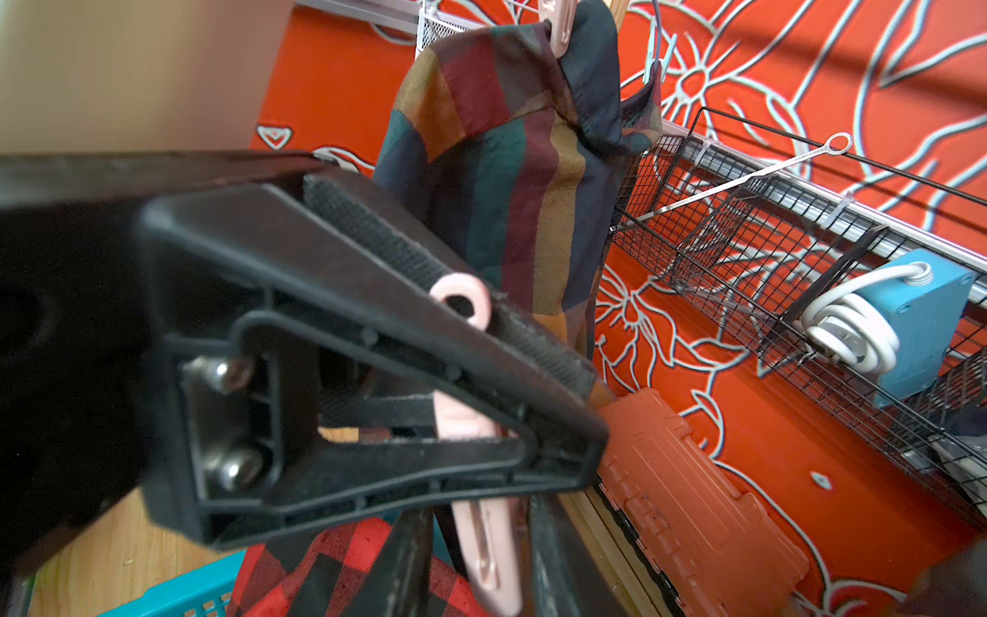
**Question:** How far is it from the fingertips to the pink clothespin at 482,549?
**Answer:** 16 mm

